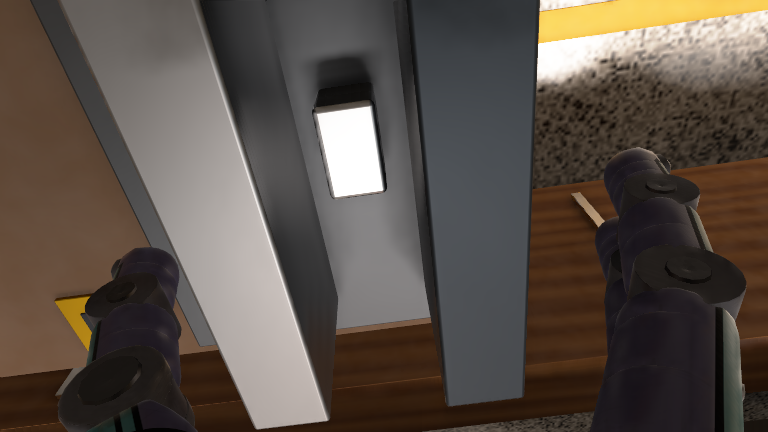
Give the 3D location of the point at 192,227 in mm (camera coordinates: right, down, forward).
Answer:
(-72, 4, 171)

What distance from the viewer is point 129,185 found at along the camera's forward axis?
265 millimetres

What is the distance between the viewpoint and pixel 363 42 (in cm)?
23.0

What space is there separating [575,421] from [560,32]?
4.955 feet

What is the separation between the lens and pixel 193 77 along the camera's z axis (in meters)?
0.143

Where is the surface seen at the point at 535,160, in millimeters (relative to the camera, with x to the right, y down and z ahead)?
(406, -149, 1223)

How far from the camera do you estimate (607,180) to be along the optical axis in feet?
0.284

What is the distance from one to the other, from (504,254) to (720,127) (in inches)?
52.50

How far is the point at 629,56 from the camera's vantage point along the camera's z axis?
1091 mm

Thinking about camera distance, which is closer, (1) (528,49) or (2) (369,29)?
(1) (528,49)

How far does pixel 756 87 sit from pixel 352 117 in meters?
1.356

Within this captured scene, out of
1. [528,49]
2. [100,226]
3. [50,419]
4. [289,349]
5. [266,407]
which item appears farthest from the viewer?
[50,419]

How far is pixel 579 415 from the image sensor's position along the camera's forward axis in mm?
1806

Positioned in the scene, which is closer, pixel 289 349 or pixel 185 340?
pixel 289 349

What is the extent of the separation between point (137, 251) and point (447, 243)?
0.115 metres

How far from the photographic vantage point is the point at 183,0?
13.2 centimetres

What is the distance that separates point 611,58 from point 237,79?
1.155 meters

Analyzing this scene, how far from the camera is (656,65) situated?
110.5 cm

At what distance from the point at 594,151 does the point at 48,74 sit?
1215mm

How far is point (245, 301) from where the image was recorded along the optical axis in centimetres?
19.1

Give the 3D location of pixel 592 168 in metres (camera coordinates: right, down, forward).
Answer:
(0.568, -0.129, 1.242)

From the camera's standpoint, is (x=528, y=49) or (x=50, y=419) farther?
(x=50, y=419)

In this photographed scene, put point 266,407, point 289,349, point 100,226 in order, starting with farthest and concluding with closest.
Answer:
point 100,226
point 266,407
point 289,349
